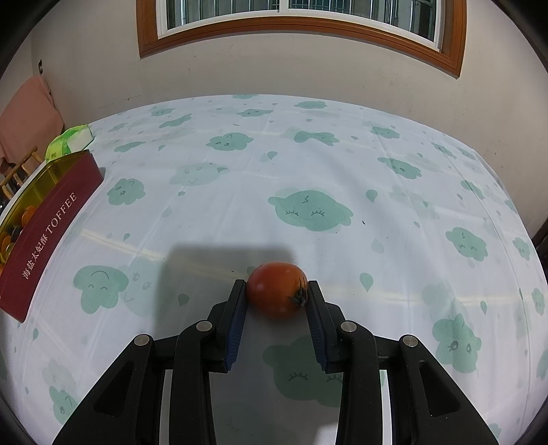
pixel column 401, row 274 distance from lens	13.4 cm.
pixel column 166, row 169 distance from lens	21.9 cm.
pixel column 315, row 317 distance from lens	8.6 cm.
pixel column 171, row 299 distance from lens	12.2 cm.
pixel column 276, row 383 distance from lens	9.2 cm.
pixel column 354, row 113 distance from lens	35.4 cm.
